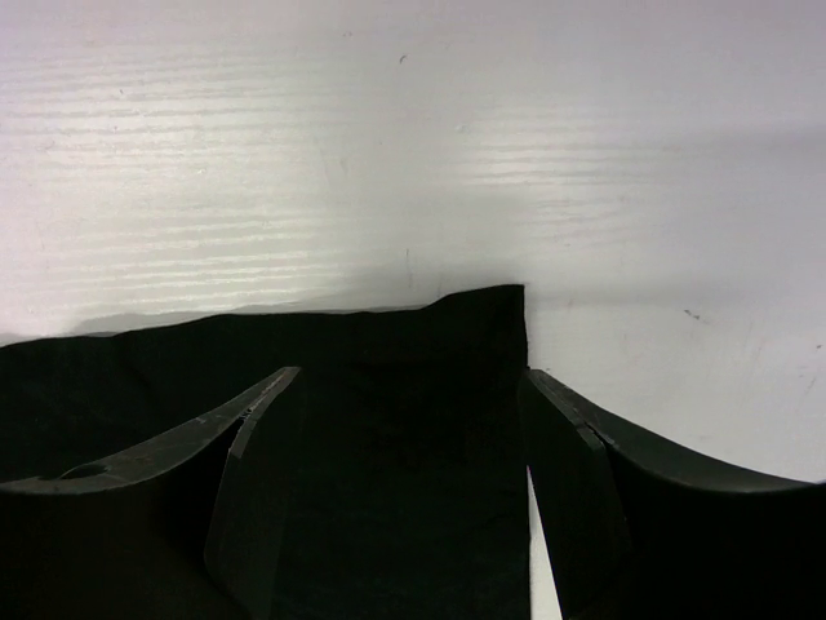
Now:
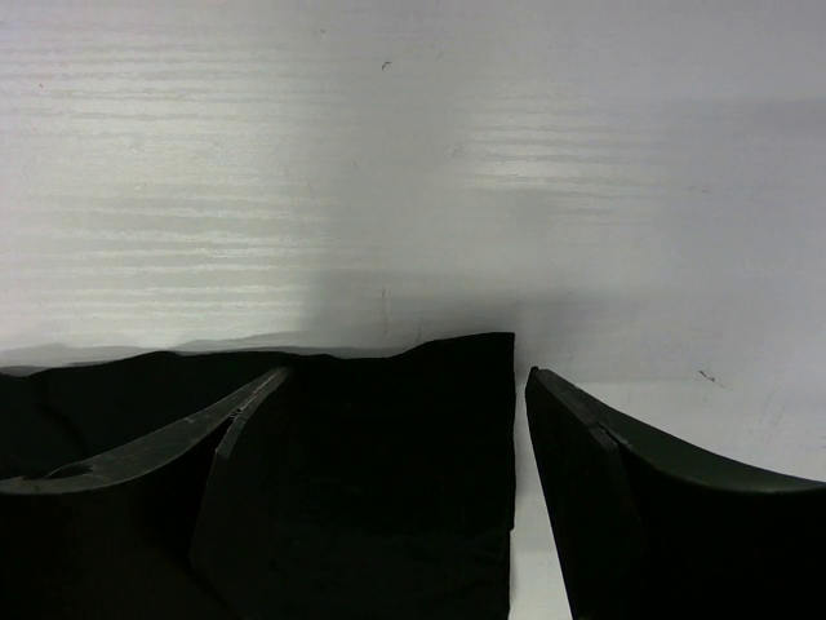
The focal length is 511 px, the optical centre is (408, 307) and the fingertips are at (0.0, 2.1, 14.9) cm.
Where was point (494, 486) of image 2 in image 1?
[513, 425]
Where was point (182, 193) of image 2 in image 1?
[236, 175]
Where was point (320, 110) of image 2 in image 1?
[351, 101]
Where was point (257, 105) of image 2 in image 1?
[298, 97]
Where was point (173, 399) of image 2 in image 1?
[232, 356]
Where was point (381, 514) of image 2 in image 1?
[413, 454]
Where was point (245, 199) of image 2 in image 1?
[289, 178]
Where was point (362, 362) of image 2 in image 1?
[393, 315]
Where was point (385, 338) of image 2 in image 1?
[411, 292]
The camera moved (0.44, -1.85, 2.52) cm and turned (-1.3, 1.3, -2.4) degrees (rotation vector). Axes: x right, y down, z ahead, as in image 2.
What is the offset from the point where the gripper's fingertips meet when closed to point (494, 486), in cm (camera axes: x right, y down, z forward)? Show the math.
Same point in image 1: (513, 425)
Lens distortion: small
Without the rotation = (513, 425) rotated by (1.3, -1.3, 2.4) degrees = (496, 416)
Shift in y = 416 − 486 = -70 px
Pixels from centre = 416 − 307 = 109 px
Depth = (focal length × move down − pixels from centre × move ahead) ÷ shift = (511 × (-1.85) − 109 × 2.52) ÷ (-70) = (-945.35 − 274.68) ÷ (-70) = -1220.03 ÷ (-70) = 17.4 cm
Right of the camera = (x − centre x) × depth ÷ focal length = (494 − 408) × 17.4 ÷ 511 = 2.9 cm
Down from the camera = (y − centre y) × depth ÷ focal length = (486 − 307) × 17.4 ÷ 511 = 6.1 cm
From the fingertips = (right, down, depth) − fingertips = (2.9, 6.1, 17.4) − (0.0, 2.1, 14.9) = (2.9, 4.0, 2.5) cm
If I closed now, would that point be between the fingertips? no
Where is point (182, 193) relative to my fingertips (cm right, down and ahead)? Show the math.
Same point in image 1: (236, 175)
Lens distortion: small
Without the rotation = (236, 175) rotated by (1.3, -1.3, 2.4) degrees = (228, 154)
Shift in x = 228 − 182 = 46 px
Pixels from centre = 228 − 408 = -180 px
Depth = (focal length × move right − pixels from centre × move ahead) ÷ shift = (511 × 0.44 − (-180) × 2.52) ÷ 46 = (224.84 − (-453.6)) ÷ 46 = 678.44 ÷ 46 = 14.7 cm
Right of the camera = (x − centre x) × depth ÷ focal length = (182 − 408) × 14.7 ÷ 511 = -6.5 cm
Down from the camera = (y − centre y) × depth ÷ focal length = (193 − 307) × 14.7 ÷ 511 = -3.3 cm
From the fingertips = (right, down, depth) − fingertips = (-6.5, -3.3, 14.7) − (0.0, 2.1, 14.9) = (-6.5, -5.4, -0.2) cm
If I closed now, would that point be between the fingertips? no
